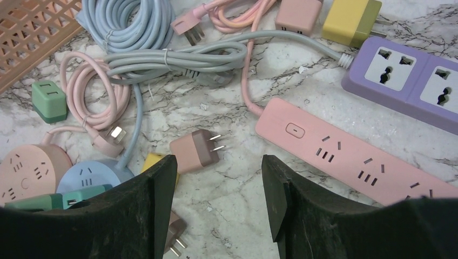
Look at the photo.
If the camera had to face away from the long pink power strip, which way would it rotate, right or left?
left
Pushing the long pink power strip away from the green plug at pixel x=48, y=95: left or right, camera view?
right
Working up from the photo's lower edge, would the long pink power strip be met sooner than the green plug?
yes
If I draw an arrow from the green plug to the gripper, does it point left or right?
right
